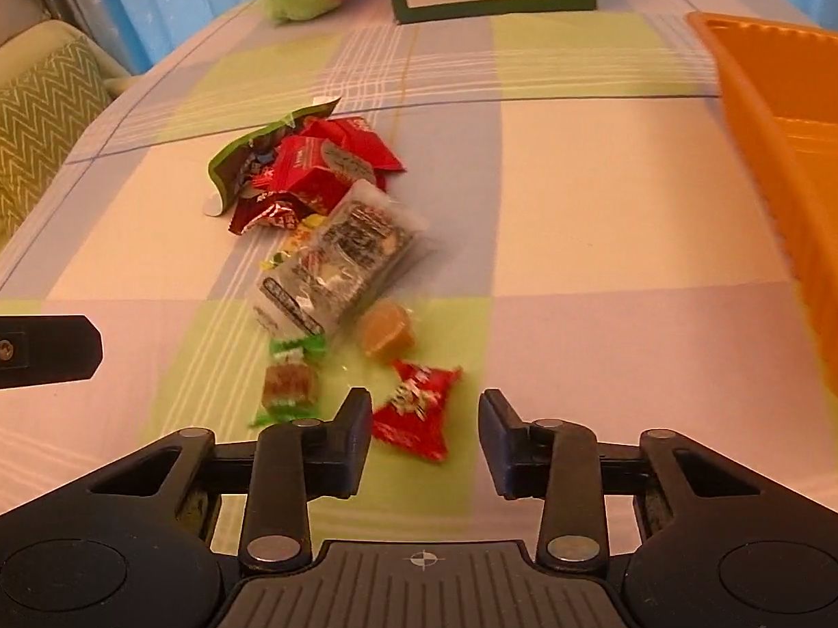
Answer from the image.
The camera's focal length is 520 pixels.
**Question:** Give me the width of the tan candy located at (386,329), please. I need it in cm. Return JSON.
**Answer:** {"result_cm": 2.6}

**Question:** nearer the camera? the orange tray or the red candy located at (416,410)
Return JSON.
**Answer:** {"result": "red candy"}

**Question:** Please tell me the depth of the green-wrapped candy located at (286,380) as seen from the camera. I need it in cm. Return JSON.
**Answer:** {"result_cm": 19.8}

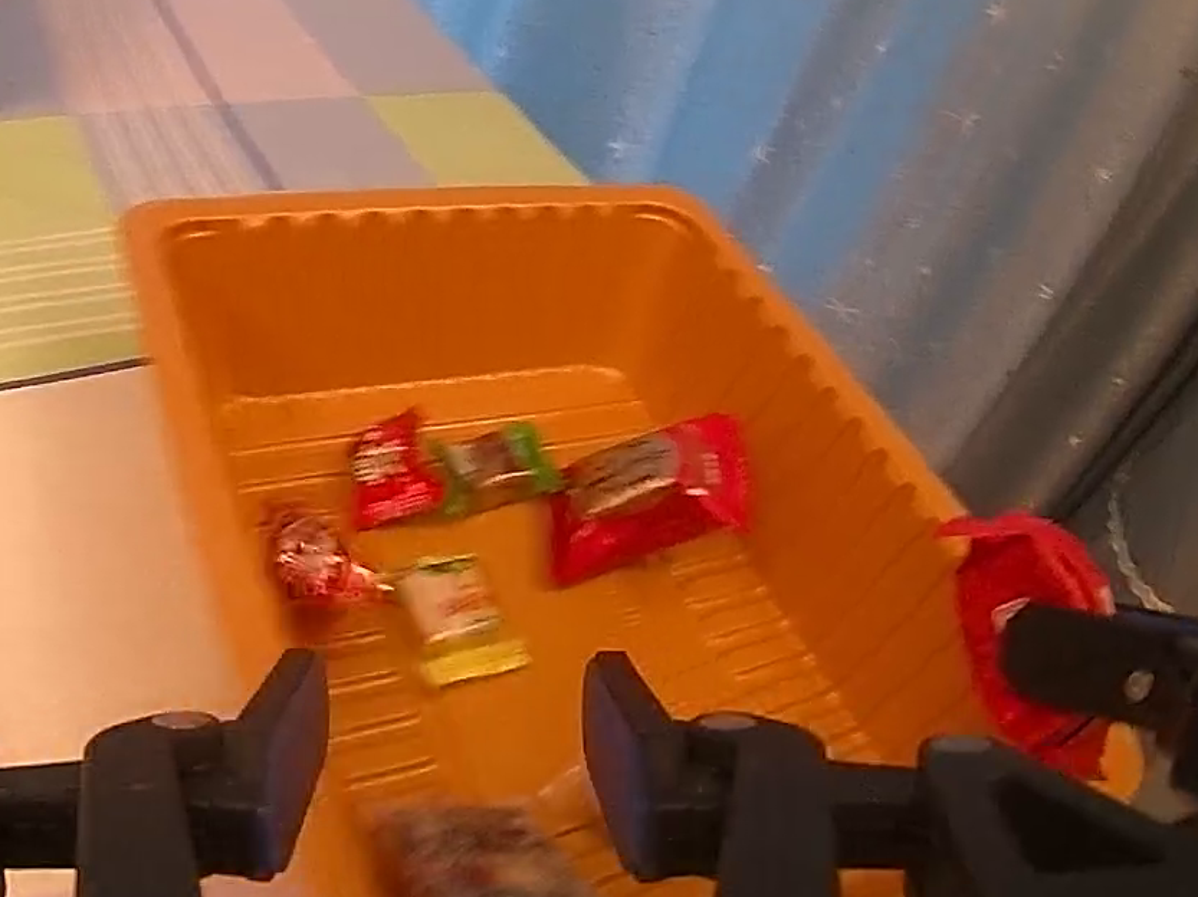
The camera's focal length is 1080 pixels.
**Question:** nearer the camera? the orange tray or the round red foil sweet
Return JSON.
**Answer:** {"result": "round red foil sweet"}

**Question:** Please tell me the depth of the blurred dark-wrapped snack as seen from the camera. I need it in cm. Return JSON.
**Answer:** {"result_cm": 20.5}

